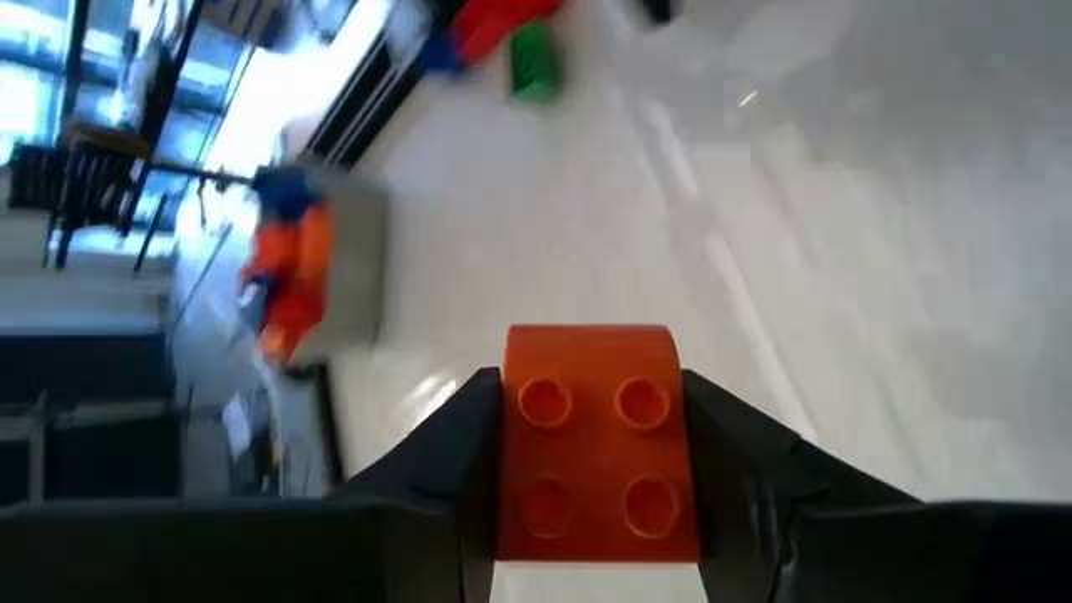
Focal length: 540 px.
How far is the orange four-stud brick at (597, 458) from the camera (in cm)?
8.7
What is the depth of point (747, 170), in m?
0.28
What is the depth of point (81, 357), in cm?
332.6
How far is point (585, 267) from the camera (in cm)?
35.8
